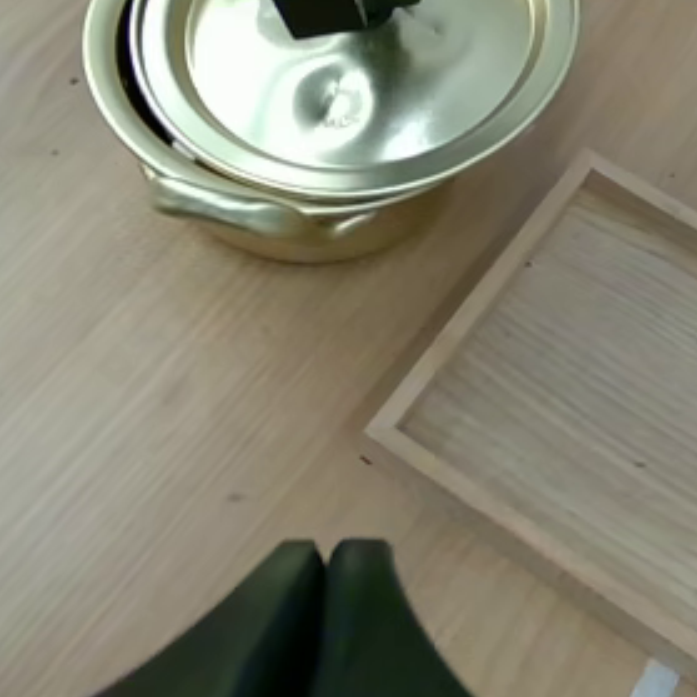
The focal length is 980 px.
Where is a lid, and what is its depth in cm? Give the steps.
Pixel: (388, 108)
Edge pixels: (136, 64), (577, 6)
Size in the image = sqrt((577 - 136)^2 + (64 - 6)^2) = 445 px
True size ≈ 16.6 cm
Distance = focal length * true size / size in the image = 980 * 16.6 / 445 = 36.6 cm
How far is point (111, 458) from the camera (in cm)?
35.7
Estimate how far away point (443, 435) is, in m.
0.364
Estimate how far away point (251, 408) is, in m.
0.371
